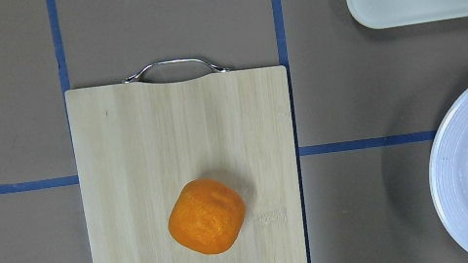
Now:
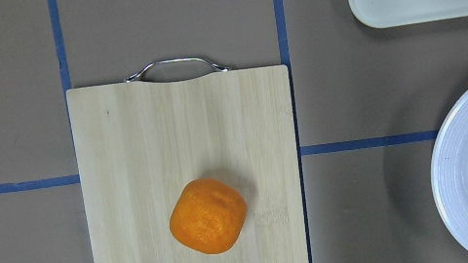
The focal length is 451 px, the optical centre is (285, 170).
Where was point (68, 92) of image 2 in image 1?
[67, 92]
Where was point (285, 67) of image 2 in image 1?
[283, 68]
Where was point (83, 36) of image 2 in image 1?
[82, 37]
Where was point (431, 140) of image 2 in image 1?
[429, 141]
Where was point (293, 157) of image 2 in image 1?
[292, 157]
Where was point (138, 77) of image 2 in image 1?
[137, 78]
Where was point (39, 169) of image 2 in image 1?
[38, 169]
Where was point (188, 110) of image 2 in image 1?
[187, 111]
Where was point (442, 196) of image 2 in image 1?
[440, 196]
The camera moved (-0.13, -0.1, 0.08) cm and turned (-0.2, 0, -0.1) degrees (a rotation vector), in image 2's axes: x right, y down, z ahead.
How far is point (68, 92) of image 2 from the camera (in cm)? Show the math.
Same point in image 1: (67, 92)
Lens distortion: small
Without the rotation = (67, 92) rotated by (0.2, 0, 0.1) degrees = (67, 90)
Shift in y = 90 - 92 = -2 px, too small to triangulate
Estimated depth ≈ 49.2 cm
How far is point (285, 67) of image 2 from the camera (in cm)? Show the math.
Same point in image 1: (283, 68)
Lens distortion: small
Without the rotation = (283, 68) rotated by (0.2, 0, 0.1) degrees = (283, 66)
Shift in x = 283 - 285 = -2 px, too small to triangulate
Estimated depth ≈ 48.2 cm
